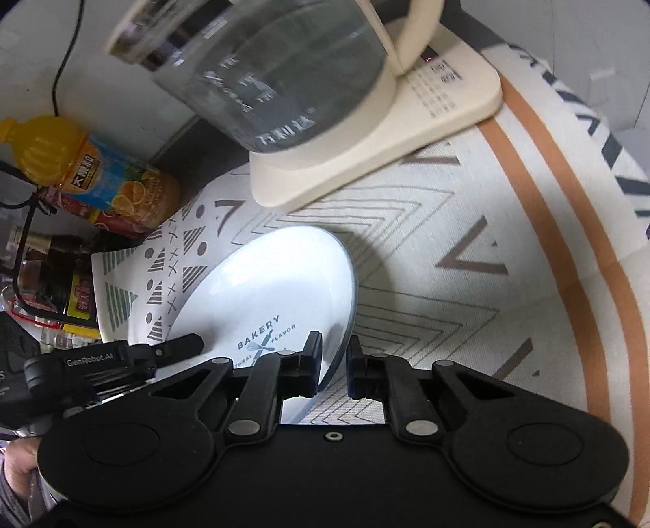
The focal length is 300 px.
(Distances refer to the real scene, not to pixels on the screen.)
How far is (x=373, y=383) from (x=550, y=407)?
5.8 centimetres

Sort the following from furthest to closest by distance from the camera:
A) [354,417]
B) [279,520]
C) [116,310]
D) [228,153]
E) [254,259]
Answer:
[116,310]
[228,153]
[254,259]
[354,417]
[279,520]

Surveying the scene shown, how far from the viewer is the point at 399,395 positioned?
7.2cm

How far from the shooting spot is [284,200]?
0.23m

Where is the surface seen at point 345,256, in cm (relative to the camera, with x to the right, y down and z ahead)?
(0.7, -0.6, 16.4)

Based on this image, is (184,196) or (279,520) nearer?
(279,520)

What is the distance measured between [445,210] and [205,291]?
187 millimetres

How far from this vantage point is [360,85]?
0.17m

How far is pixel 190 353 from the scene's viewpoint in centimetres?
21.3

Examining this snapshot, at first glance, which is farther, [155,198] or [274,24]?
[155,198]

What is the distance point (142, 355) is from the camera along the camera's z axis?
0.642ft

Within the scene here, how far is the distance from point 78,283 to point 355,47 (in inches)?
17.74

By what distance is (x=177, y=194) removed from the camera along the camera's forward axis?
0.35m

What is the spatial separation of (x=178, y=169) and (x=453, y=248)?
0.35m

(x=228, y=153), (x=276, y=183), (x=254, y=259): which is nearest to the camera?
(x=254, y=259)

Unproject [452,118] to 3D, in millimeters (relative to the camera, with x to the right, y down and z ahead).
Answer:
(81, -102, 177)

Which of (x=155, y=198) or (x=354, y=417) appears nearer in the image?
(x=354, y=417)

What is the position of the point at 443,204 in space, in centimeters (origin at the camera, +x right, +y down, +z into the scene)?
(7.2, -4.2, 18.9)

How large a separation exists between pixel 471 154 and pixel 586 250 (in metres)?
0.10

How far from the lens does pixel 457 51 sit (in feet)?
0.61

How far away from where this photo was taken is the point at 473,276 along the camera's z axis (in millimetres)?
168

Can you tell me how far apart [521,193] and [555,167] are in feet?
0.11

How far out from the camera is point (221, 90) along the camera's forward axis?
142 mm
